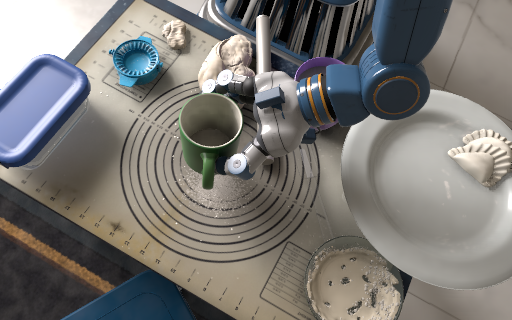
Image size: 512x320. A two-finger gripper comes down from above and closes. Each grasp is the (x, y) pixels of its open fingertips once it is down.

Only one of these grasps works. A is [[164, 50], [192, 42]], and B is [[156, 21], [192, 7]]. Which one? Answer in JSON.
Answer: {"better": "A", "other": "misses"}

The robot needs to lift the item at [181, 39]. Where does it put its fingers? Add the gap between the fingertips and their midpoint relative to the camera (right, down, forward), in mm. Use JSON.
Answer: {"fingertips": [[155, 37], [192, 35]], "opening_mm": 63, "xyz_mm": [-143, -215, 710]}

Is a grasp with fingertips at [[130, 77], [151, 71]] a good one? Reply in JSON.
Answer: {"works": false, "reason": "too_narrow"}

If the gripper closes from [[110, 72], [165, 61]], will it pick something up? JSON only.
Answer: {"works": true}

